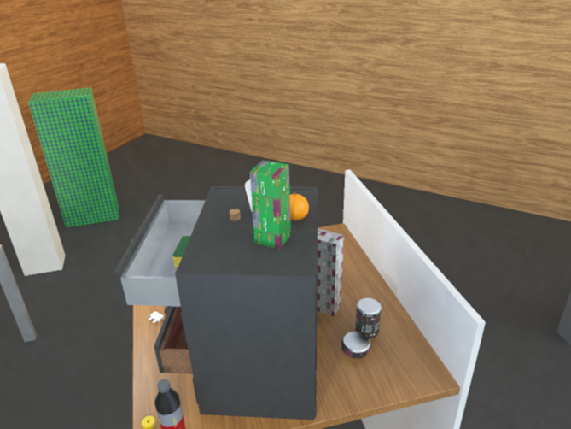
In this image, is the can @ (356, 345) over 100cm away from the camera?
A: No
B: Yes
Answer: B
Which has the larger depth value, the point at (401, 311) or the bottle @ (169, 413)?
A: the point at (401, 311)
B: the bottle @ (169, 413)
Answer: A
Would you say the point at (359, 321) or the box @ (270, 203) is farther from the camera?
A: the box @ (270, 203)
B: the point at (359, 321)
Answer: B
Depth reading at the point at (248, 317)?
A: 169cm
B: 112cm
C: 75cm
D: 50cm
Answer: B
